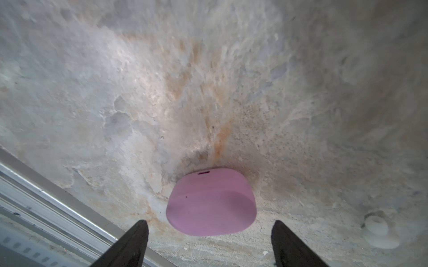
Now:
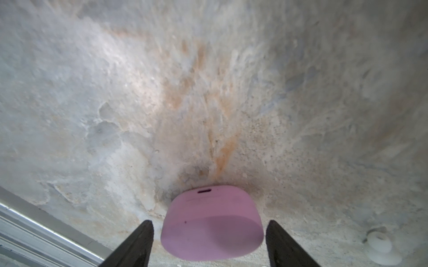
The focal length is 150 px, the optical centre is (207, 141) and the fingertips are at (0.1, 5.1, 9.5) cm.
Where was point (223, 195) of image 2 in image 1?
[221, 175]
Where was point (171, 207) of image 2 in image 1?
[175, 187]
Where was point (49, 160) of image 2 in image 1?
[74, 148]
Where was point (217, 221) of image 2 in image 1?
[213, 196]
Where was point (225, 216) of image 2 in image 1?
[220, 191]
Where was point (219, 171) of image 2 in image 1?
[217, 155]
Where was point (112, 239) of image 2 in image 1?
[125, 221]
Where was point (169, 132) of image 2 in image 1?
[172, 120]
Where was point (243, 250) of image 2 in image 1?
[239, 225]
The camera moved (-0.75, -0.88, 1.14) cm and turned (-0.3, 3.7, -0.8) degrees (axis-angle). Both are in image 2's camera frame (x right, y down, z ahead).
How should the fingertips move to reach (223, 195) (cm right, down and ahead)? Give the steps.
Match in image 1: (221, 175)
Lens distortion: small
Without the rotation = (221, 175) rotated by (0.3, -3.7, 0.8) degrees = (211, 174)
Disparity in y = 174 - 195 = -21 px
Pixels from centre = 174 - 141 = 33 px
Depth = (focal length * move down - pixels from centre * move ahead) / disparity = (150 * (-0.88) - 33 * 1.14) / (-21) = (-132 - 37.62) / (-21) = -169.62 / (-21) = 8.1 cm
Right of the camera ~ 0.9 cm
Down from the camera ~ 2.7 cm
Offset = (right, down, depth) - fingertips = (0.9, 2.7, 8.1) - (0.1, 5.1, 9.5) = (0.8, -2.4, -1.4) cm
Between the fingers? no
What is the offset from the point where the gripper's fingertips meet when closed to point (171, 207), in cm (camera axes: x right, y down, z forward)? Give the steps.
Match in image 1: (175, 187)
Lens distortion: small
Without the rotation = (175, 187) rotated by (0.3, -3.7, 0.8) degrees = (164, 186)
Disparity in y = 186 - 207 = -21 px
Pixels from centre = 186 - 141 = 45 px
Depth = (focal length * move down - pixels from centre * move ahead) / disparity = (150 * (-0.88) - 45 * 1.14) / (-21) = (-132 - 51.3) / (-21) = -183.3 / (-21) = 8.7 cm
Right of the camera ~ -2.1 cm
Down from the camera ~ 3.6 cm
Offset = (right, down, depth) - fingertips = (-2.1, 3.6, 8.7) - (0.1, 5.1, 9.5) = (-2.2, -1.5, -0.8) cm
Between the fingers? maybe
